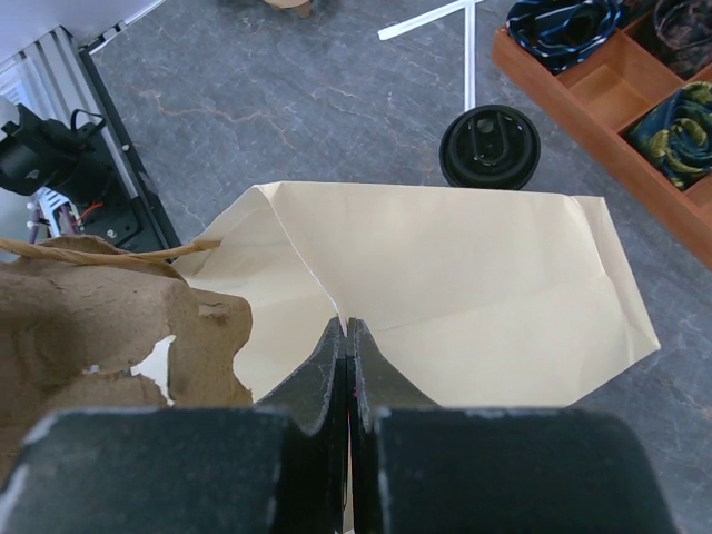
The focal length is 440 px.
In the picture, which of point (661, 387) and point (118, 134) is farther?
point (118, 134)

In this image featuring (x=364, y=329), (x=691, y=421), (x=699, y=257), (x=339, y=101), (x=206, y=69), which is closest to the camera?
(x=364, y=329)

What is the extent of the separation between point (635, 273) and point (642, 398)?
0.397 ft

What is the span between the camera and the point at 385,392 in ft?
0.28

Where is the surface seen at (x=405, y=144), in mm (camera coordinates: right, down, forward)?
(61, -147, 517)

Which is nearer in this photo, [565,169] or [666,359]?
[666,359]

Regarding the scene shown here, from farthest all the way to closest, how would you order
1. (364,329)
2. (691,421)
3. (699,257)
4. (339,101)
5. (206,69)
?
(206,69)
(339,101)
(699,257)
(691,421)
(364,329)

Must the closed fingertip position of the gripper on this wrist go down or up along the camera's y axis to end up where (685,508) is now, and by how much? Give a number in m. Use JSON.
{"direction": "down", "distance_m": 0.188}

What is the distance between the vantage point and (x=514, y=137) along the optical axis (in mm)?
381

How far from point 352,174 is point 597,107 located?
283 mm

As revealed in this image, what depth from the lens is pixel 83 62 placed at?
0.66 m

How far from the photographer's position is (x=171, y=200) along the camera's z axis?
56.2cm

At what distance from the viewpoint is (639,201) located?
0.45 meters

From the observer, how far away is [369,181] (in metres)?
0.51

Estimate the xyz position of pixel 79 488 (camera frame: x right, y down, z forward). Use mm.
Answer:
(-20, 16, 31)

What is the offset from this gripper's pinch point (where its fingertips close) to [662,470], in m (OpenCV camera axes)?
(0.278, 0.160, 0.236)

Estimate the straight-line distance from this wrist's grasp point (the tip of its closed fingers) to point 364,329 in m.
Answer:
0.02

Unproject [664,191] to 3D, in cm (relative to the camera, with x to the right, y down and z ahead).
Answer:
(29.2, -7.2, 40.5)

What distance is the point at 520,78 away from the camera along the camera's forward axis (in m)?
0.49

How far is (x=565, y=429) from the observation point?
3.3cm

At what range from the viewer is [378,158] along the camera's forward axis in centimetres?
51.8

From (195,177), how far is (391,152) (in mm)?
255

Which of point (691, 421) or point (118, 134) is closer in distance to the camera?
point (691, 421)

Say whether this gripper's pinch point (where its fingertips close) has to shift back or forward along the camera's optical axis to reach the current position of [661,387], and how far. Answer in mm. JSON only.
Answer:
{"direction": "forward", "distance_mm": 252}

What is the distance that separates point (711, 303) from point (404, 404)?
47.0cm

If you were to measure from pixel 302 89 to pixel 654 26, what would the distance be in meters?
0.39

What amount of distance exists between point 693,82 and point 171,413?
1.710 feet
